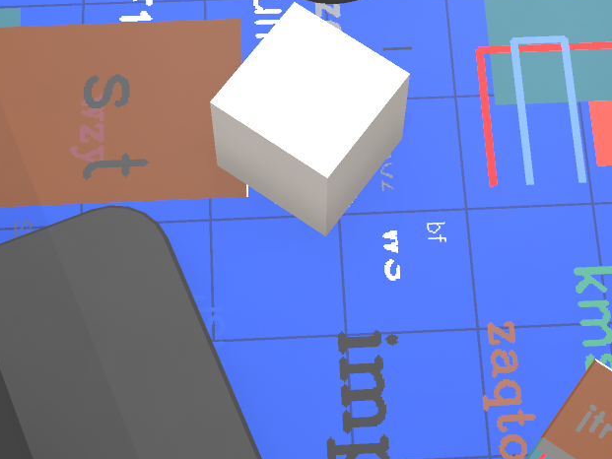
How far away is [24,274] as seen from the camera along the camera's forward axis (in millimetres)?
677

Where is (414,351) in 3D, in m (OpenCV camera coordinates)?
(0.046, 0.052, 0.674)

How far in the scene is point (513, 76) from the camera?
72.7 centimetres

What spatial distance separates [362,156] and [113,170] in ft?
0.378

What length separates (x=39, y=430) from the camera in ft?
2.131

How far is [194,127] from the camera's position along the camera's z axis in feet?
2.351

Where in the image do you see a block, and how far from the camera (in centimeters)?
(309,117), 65.2 centimeters

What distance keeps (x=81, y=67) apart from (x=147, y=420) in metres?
0.174

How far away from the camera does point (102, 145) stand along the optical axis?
71.3 centimetres

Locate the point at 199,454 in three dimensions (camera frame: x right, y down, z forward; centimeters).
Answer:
(-4.3, 9.1, 64.5)

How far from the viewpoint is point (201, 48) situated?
28.85 inches

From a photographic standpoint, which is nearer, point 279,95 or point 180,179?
point 279,95

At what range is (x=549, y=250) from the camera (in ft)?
2.271

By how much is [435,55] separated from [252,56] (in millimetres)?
106

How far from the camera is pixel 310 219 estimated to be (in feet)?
2.262

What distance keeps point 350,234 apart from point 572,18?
0.498ft
